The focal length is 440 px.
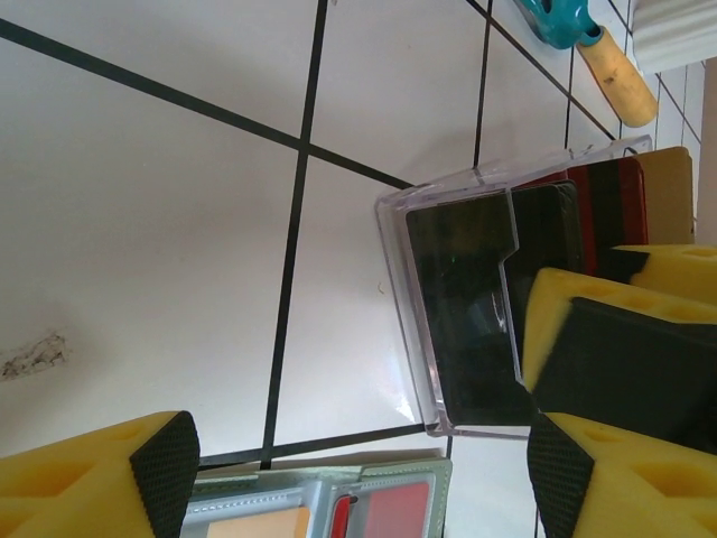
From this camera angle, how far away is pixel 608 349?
4.34 inches

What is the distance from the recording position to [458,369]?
0.587 feet

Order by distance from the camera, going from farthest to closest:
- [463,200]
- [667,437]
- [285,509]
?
[463,200] → [285,509] → [667,437]

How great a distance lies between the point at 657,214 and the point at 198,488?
209mm

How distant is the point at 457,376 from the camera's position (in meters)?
0.180

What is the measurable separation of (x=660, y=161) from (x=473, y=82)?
91mm

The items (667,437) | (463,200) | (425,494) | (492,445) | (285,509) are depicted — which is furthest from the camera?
(492,445)

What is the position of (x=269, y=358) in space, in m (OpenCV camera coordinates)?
(-0.028, 0.027, 0.140)

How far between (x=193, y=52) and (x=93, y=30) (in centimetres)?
2.4

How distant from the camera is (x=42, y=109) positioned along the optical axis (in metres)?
0.099

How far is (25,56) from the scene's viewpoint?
0.317 feet

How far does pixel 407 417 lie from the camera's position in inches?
7.31

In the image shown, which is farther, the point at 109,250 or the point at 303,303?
the point at 303,303

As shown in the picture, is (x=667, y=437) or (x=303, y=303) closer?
(x=667, y=437)

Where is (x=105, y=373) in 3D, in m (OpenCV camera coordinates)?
(-0.062, 0.025, 0.109)

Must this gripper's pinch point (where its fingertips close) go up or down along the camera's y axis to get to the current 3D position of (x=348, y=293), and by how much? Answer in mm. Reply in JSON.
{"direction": "up", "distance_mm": 26}

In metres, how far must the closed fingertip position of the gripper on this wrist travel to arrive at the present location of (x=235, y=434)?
0.056

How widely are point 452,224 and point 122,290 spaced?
0.361ft

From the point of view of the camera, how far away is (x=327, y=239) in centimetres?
15.5

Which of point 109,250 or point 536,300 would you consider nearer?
point 109,250

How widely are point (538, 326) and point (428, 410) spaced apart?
7.6 centimetres

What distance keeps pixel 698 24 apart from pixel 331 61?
0.348 m

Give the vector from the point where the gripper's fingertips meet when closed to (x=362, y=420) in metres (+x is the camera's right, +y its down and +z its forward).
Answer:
(0.001, 0.022, 0.074)

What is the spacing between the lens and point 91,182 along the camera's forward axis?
106 millimetres

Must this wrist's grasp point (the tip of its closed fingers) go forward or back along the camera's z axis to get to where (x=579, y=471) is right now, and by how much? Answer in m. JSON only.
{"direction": "back", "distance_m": 0.020}

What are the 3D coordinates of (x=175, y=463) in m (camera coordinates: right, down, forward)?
(-0.035, 0.037, 0.084)

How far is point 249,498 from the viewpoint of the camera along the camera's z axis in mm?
128
